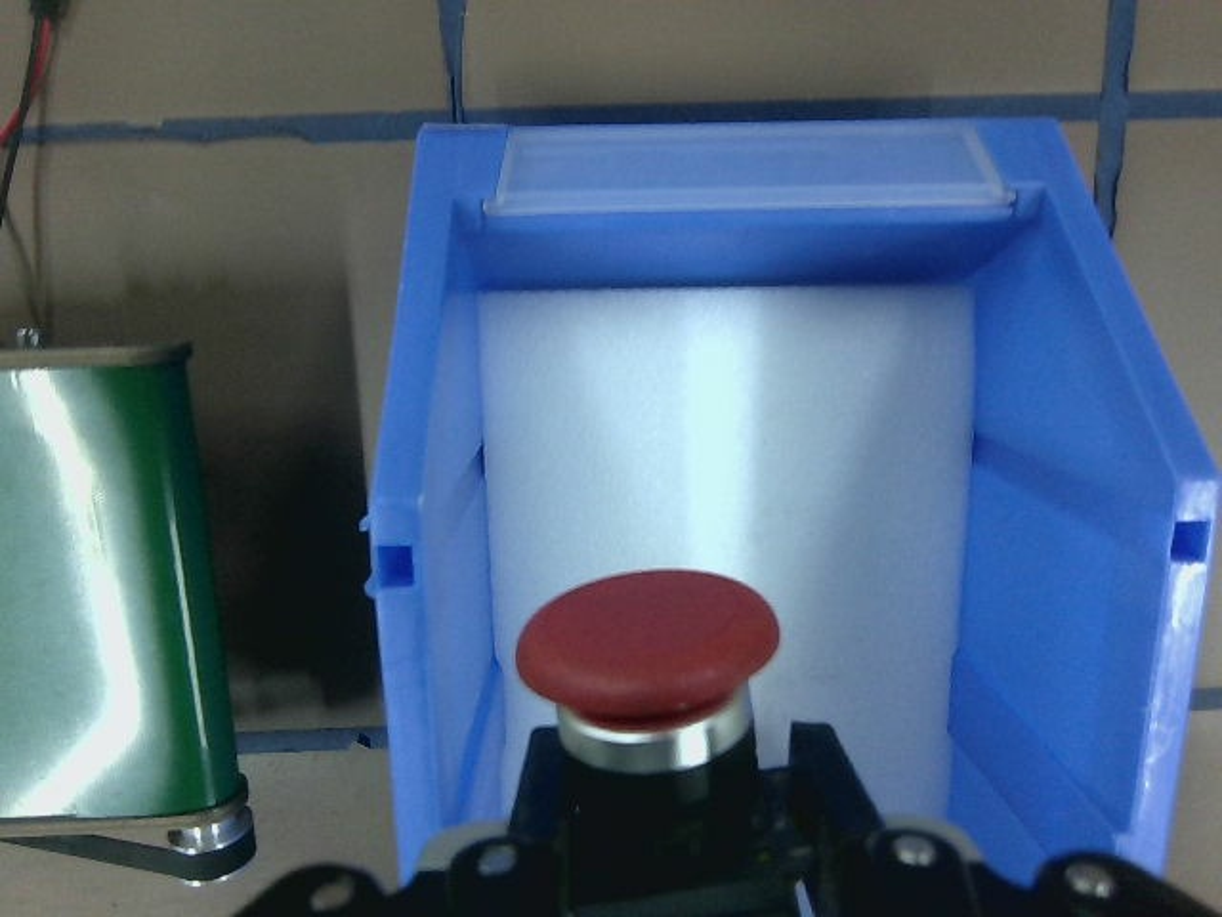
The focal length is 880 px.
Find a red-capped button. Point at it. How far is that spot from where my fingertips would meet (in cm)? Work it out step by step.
Where the fingertips would meet: at (682, 784), depth: about 16.0 cm
Red-capped button: at (638, 650), depth: about 13.6 cm
Ahead = object depth - fingertip depth = 13.6 - 16.0 = -2.4 cm
Right of the fingertips: about -0.8 cm
Down from the fingertips: about -2.9 cm
Distance = sqrt(ahead^2 + right^2 + down^2) = sqrt((-2.4)^2 + (-0.8)^2 + (-2.9)^2) = 3.8 cm
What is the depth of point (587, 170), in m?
0.266
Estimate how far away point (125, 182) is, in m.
0.318
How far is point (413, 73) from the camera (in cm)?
31.2
